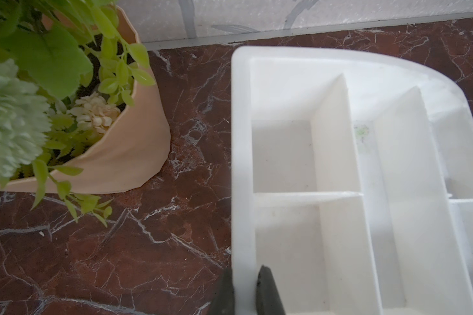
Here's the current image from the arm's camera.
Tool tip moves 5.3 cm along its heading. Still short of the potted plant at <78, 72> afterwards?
Yes.
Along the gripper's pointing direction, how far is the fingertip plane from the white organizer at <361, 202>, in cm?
3.5 cm.
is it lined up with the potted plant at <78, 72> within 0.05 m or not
No.
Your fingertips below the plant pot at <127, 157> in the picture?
Yes.
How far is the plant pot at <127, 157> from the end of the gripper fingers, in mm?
188 mm.
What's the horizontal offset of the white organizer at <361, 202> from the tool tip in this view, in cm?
Right by 6.4 cm.
